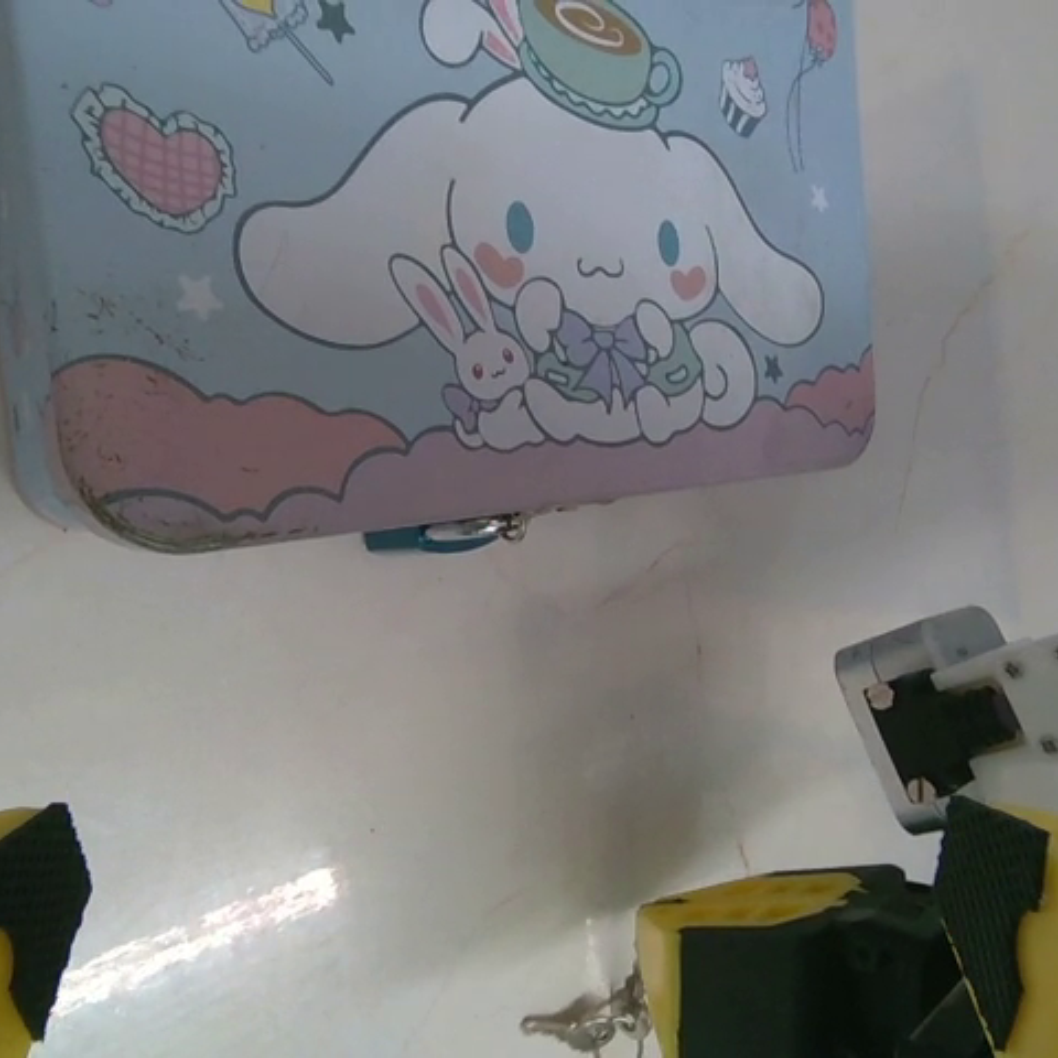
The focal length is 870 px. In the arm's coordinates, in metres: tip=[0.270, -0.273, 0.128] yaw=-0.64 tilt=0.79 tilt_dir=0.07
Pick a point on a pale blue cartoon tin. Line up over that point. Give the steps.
Pale blue cartoon tin: pixel (446, 243)
Spot straight below the gripper: (185, 710)
Error right in the image ≈ 0.017 m
Error up in the image ≈ 0.080 m
Image right, in the arm's axes = (cos(yaw), sin(yaw)) = (cos(-0.64), sin(-0.64)) = (0.802, -0.597)
Image up, in the arm's axes = (-sin(yaw), cos(yaw)) = (0.597, 0.802)
Move = error right · image right + error up · image up = 0.017 · (0.802, -0.597) + 0.080 · (0.597, 0.802) = (0.061, 0.054) m
New position = tip + move = (0.270, -0.273) + (0.061, 0.054) = (0.331, -0.219) m
Length of the move = √(0.061² + 0.054²) = 0.081 m
Lined up before the move (within 0.02 m)? 0.081 ≥ 0.02, so no
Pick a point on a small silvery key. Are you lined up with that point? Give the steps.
Small silvery key: pixel (589, 1023)
Spot straight below the gripper: (185, 710)
Error right in the image ≈ 0.115 m
Error up in the image ≈ -0.105 m
Image right, in the arm's axes = (cos(yaw), sin(yaw)) = (cos(-0.64), sin(-0.64)) = (0.802, -0.597)
Image up, in the arm's axes = (-sin(yaw), cos(yaw)) = (0.597, 0.802)
Move = error right · image right + error up · image up = 0.115 · (0.802, -0.597) + (-0.105) · (0.597, 0.802) = (0.030, -0.153) m
New position = tip + move = (0.270, -0.273) + (0.030, -0.153) = (0.300, -0.426) m
Length of the move = √(0.030² + (-0.153)²) = 0.156 m
Lined up (within 0.02 m)? 0.156 ≥ 0.02, so no
